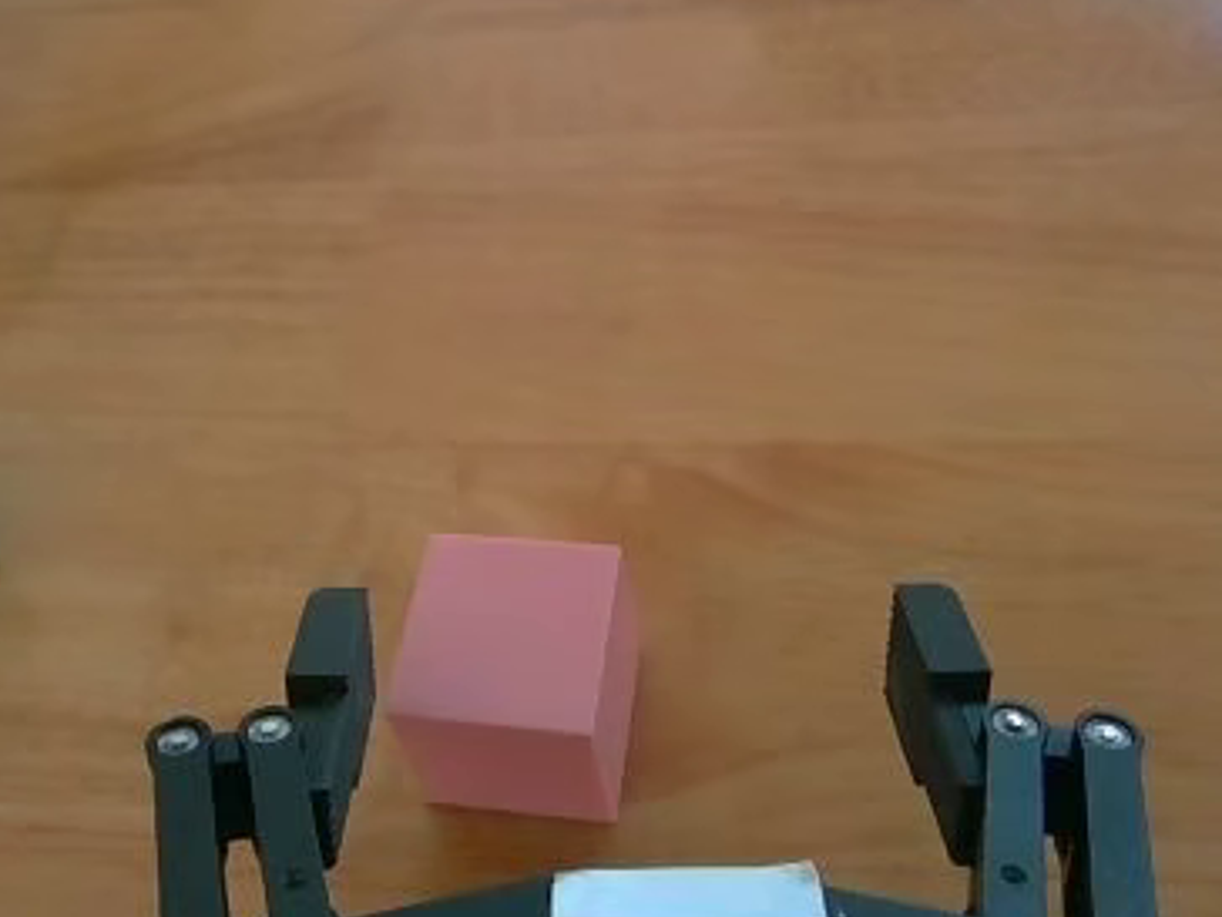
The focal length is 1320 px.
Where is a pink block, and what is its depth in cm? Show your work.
Location: (515, 673)
Endpoints: (498, 812), (530, 538)
Size in the image = √((530 − 498)² + (812 − 538)²) = 276 px
True size ≈ 4.2 cm
Depth = focal length × true size / size in the image = 1320 × 4.2 / 276 = 20.1 cm
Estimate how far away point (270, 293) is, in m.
0.287
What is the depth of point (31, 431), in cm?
26.9
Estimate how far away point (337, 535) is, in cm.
24.1
